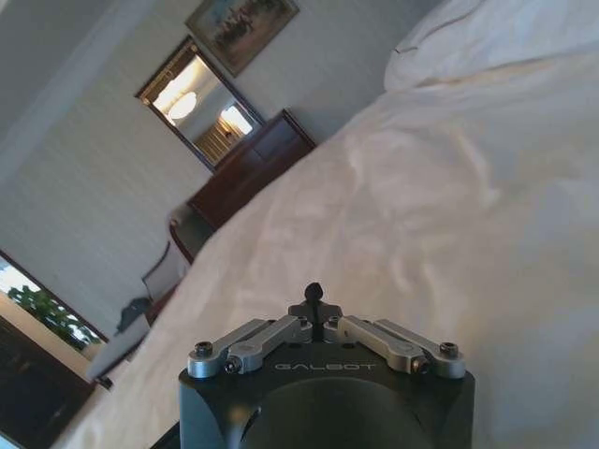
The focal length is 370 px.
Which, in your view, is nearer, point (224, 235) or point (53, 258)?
point (224, 235)

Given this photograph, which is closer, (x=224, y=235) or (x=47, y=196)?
(x=224, y=235)

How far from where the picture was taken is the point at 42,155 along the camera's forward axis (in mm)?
3548

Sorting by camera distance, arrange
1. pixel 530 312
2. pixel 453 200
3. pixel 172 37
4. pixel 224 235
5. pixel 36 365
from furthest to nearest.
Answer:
pixel 36 365
pixel 172 37
pixel 224 235
pixel 453 200
pixel 530 312

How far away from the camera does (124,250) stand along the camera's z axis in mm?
3825

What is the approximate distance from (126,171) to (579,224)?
3.85 meters

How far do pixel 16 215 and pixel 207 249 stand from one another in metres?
3.40

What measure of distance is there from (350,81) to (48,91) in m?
2.71

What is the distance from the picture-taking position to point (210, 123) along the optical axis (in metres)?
3.38

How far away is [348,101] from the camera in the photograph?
3.29 metres

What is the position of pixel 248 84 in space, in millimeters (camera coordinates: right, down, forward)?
(-422, -1285, 3283)

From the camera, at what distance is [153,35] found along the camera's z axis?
3184 millimetres

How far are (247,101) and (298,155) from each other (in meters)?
0.78

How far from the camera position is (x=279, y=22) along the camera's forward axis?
3.12m

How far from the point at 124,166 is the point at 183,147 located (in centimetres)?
62.8

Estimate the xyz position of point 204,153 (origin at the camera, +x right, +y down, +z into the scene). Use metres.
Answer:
(-0.859, -0.697, 3.459)

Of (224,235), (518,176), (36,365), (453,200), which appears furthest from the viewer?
(36,365)

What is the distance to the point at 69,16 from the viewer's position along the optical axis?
2.76 metres

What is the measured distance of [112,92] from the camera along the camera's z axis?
334.5cm

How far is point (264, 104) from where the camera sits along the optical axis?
131.10 inches

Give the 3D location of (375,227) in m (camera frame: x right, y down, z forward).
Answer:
(0.096, 0.000, 0.439)

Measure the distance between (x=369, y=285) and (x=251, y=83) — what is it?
10.658ft

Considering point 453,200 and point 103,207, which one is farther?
point 103,207
